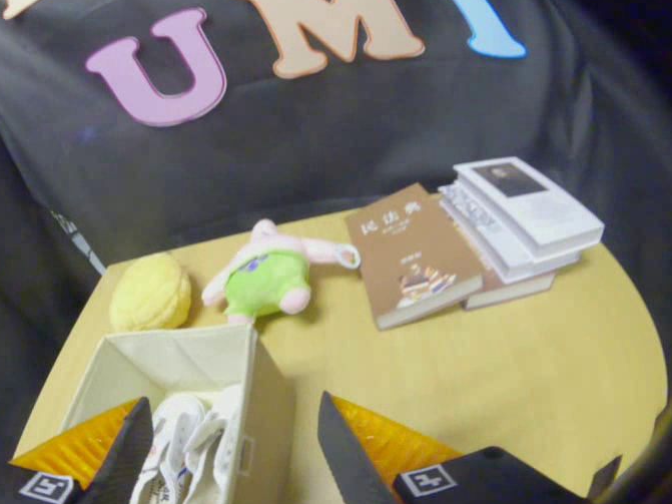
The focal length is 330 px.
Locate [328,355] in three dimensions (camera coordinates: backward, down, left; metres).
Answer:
(-0.449, 0.167, 0.004)

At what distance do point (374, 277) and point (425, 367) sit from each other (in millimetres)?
175

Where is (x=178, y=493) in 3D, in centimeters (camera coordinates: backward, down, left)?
(-24.1, 31.4, 15.1)

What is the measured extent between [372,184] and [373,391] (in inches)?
23.56

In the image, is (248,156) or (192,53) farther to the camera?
(248,156)

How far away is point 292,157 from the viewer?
0.763 m

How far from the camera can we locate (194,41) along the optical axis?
21.09 inches

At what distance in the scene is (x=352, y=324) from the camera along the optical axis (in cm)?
49.0

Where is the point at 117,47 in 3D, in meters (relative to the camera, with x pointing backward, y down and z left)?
(-0.491, -0.573, 0.435)

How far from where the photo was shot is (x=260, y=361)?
29.0 centimetres

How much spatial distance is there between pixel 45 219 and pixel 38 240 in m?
0.083

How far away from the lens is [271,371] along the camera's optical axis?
32.1 cm

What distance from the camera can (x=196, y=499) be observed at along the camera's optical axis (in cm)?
23.9

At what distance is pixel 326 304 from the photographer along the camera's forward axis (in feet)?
1.731

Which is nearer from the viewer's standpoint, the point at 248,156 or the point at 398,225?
the point at 398,225

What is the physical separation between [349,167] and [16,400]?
1.066 meters

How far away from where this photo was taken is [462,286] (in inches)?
17.07

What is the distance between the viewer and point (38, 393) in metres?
0.494

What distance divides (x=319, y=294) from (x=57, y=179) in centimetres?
79.9

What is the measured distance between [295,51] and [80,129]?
0.570 meters

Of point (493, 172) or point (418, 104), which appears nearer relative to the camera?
point (493, 172)

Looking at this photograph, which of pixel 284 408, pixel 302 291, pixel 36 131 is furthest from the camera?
pixel 36 131

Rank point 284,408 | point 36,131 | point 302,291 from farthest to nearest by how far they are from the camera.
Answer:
point 36,131, point 302,291, point 284,408
